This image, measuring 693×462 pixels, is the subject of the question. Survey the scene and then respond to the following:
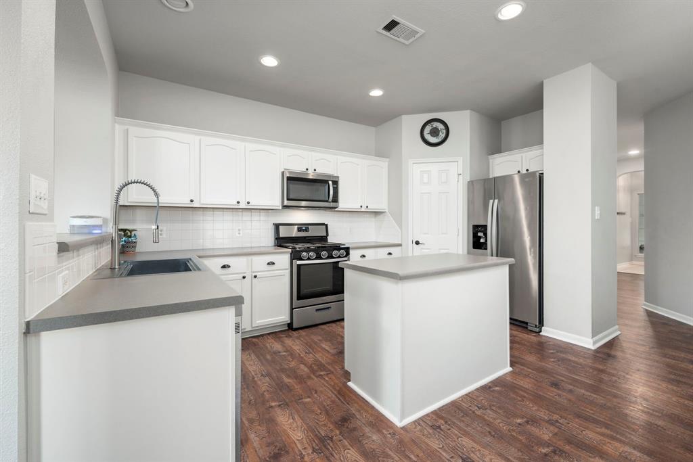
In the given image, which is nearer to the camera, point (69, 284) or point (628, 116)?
point (69, 284)

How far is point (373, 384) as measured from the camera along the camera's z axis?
6.65ft

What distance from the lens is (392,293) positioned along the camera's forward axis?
1.86m

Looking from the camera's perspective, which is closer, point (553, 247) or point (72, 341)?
point (72, 341)

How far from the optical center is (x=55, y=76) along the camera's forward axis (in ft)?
6.86

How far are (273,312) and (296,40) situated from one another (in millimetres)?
2567

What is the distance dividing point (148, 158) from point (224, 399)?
8.75 feet

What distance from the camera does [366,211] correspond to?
4641 mm

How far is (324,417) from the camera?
1884 millimetres

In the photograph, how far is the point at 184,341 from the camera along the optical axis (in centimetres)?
107

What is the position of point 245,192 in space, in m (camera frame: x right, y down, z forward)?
(-1.12, -0.43, 3.47)

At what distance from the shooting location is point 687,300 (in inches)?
143

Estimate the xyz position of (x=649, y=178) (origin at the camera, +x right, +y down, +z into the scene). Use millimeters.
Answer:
(3994, -696, 4156)

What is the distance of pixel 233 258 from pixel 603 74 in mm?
4055

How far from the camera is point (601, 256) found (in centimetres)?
308

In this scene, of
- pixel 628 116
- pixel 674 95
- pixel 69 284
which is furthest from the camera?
pixel 628 116

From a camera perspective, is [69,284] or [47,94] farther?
[69,284]

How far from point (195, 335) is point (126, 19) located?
8.26 feet

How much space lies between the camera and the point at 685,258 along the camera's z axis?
3660 mm

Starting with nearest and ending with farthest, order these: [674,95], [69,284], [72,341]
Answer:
[72,341], [69,284], [674,95]

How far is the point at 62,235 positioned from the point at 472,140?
417cm

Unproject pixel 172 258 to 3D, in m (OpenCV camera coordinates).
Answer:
(-1.43, 0.23, 2.59)

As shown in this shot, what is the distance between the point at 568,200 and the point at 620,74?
136cm
